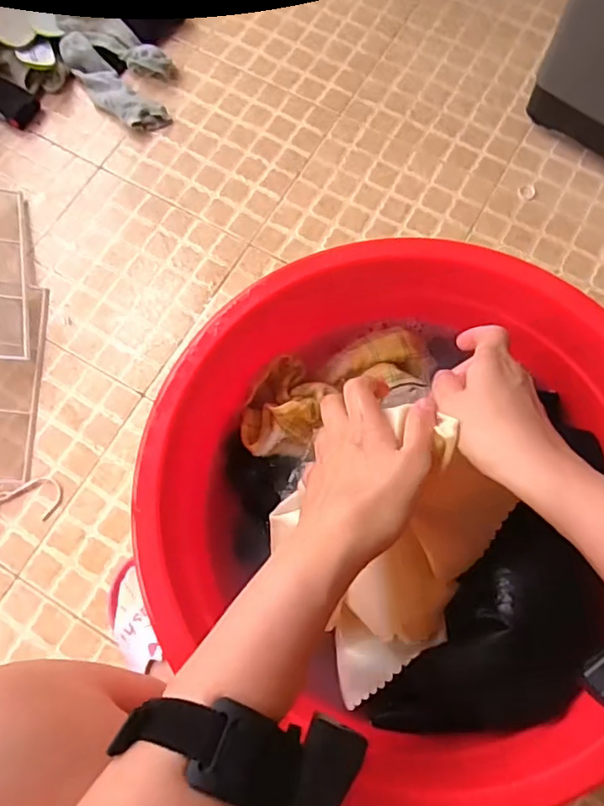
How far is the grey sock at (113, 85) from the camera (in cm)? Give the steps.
Endpoints: (62, 36), (163, 127)
Real size: about 23.9 cm
Size in the image = sqrt((163 - 62)^2 + (127 - 36)^2) = 136 px
Focal length: about 570 px
Distance from the camera = focal length * real size / size in the image = 570 * 23.9 / 136 = 100.2 cm
